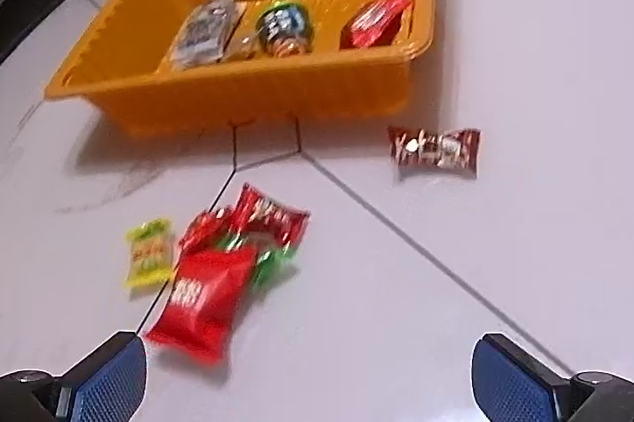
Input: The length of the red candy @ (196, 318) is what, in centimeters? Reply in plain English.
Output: Physically, the red candy @ (196, 318) is about 5.9 centimetres in length.
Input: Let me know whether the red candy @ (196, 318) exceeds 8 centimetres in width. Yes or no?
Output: No
